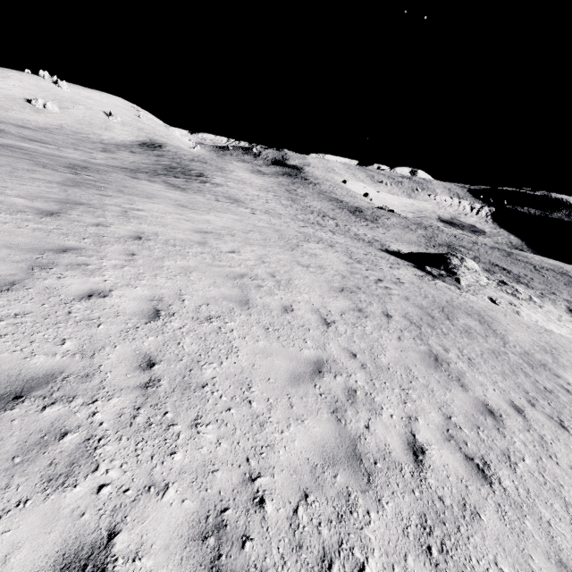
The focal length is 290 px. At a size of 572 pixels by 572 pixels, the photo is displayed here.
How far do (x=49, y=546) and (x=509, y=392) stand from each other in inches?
363

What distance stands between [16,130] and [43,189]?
5477 centimetres

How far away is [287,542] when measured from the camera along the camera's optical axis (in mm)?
2662

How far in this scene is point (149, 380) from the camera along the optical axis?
380 centimetres

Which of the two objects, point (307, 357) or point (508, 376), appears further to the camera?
point (508, 376)

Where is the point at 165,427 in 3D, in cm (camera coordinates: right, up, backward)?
(-137, -162, -327)

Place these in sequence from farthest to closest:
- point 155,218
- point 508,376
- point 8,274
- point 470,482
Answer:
point 155,218 > point 508,376 > point 8,274 > point 470,482

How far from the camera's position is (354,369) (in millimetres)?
5844

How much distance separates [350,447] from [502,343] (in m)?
10.8

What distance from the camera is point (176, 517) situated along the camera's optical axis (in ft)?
8.31

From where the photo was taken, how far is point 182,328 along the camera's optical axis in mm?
5109

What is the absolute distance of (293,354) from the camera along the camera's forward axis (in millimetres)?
5582

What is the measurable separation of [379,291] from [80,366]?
1114cm

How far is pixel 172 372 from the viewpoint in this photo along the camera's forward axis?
13.3 ft

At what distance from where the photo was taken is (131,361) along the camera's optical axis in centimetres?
399

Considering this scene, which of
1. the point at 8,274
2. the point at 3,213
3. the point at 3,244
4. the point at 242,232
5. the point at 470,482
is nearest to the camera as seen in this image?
the point at 470,482

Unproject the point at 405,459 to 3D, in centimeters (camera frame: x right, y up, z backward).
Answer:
(170, -248, -409)

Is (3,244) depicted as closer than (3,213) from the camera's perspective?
Yes

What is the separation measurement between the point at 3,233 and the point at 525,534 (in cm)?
1008

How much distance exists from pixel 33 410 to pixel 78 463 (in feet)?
2.66

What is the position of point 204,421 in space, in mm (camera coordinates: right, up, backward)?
(-1006, -1666, -3520)

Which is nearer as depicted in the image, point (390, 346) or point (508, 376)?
point (390, 346)

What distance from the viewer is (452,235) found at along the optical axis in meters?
63.4
